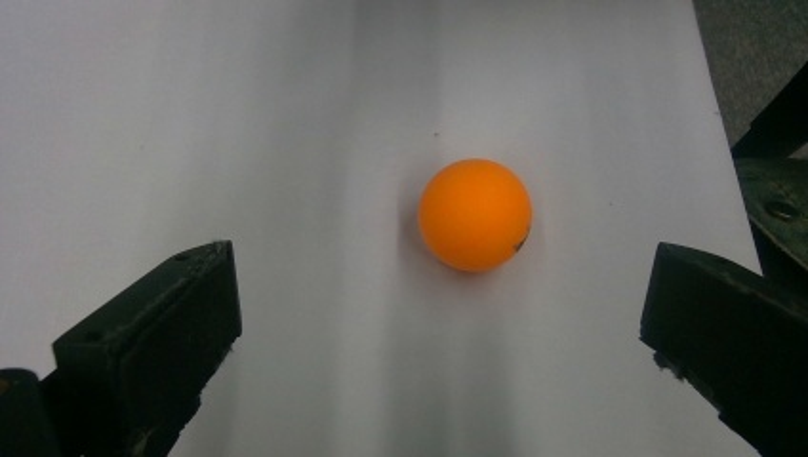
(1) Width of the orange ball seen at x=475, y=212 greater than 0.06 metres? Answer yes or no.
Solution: no
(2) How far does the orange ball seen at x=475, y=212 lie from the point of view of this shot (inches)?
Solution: around 5.3 inches
